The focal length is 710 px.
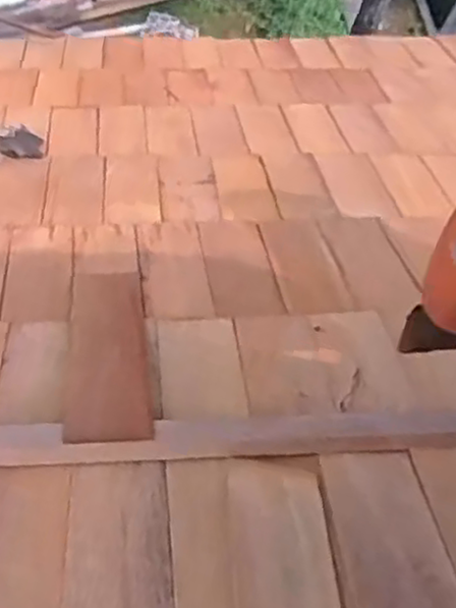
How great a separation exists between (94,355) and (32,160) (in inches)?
18.62

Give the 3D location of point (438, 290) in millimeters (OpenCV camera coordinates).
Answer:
(120, -8, 423)

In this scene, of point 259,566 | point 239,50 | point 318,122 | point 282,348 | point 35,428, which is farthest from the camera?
point 239,50

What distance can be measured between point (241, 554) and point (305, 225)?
0.521m

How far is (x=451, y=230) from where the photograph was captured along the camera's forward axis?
40.0 cm

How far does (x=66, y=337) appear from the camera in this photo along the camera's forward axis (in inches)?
28.00

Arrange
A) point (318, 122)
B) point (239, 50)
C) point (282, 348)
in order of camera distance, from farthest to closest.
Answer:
1. point (239, 50)
2. point (318, 122)
3. point (282, 348)

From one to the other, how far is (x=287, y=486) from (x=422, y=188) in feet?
1.964

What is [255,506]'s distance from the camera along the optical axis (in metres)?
0.568

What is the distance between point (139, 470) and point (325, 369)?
0.730 feet

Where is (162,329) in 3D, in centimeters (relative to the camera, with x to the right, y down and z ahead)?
(-7.1, 2.7, 75.0)

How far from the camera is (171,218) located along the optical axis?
941mm

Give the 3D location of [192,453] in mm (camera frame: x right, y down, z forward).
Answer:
(-31, 129, 608)

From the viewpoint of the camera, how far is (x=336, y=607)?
0.503 m

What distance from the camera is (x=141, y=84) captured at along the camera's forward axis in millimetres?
1317

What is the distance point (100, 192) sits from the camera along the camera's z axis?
100.5 centimetres

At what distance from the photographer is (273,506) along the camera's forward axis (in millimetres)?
569

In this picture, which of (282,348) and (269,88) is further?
(269,88)

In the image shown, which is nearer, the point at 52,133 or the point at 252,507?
the point at 252,507

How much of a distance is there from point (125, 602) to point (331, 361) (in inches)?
12.77

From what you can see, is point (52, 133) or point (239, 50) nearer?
point (52, 133)

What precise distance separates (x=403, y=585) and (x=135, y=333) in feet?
1.148

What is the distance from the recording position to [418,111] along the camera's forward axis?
1282 millimetres
